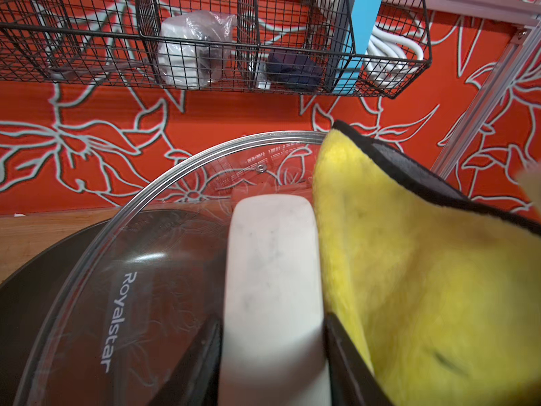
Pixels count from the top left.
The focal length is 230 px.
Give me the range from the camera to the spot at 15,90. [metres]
0.343 metres.
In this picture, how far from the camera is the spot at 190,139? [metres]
0.454 metres.
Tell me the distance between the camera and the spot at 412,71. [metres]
0.290 metres.
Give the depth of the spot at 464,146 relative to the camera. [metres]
0.601 metres.
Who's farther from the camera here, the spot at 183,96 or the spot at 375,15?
The spot at 183,96.
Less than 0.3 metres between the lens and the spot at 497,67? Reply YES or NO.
NO.
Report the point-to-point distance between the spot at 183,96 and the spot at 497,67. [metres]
0.688 metres.
